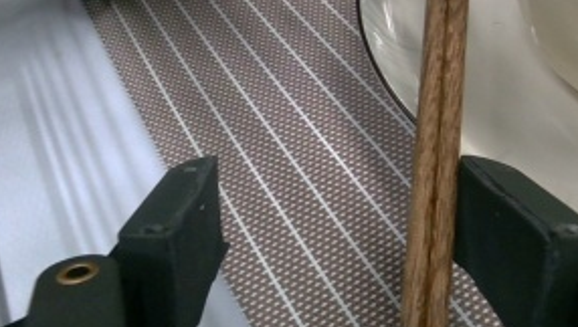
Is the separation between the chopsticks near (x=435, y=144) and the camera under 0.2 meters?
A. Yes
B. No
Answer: A
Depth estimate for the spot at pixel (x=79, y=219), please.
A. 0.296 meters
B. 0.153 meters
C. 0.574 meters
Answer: B
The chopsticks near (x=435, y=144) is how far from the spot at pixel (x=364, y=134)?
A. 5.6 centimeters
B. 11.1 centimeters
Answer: A
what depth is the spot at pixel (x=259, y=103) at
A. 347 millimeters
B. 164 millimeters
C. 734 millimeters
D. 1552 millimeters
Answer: B
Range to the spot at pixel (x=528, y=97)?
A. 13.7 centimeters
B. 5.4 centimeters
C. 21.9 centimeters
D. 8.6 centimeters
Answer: A
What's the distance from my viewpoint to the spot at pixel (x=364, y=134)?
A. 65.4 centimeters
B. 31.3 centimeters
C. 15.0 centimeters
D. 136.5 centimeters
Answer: C
